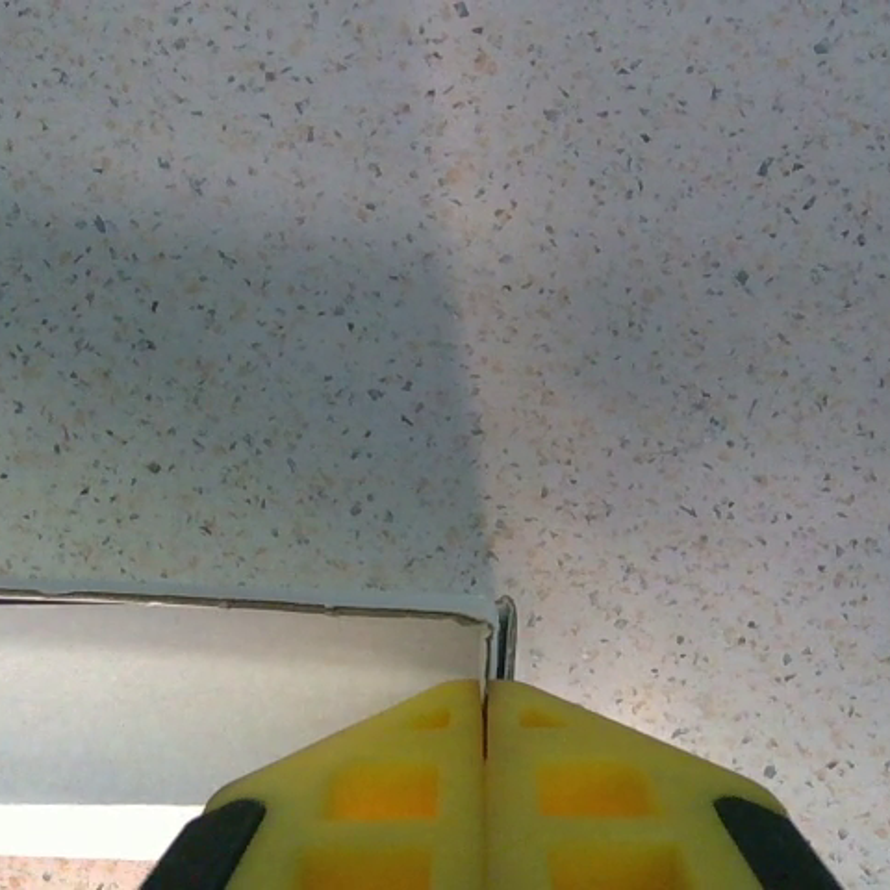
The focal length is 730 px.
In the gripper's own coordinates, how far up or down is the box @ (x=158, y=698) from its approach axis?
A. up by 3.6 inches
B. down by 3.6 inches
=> B. down by 3.6 inches
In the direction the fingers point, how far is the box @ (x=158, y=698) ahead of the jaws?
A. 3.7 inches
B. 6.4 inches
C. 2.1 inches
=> A. 3.7 inches
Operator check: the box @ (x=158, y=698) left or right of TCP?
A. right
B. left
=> B. left
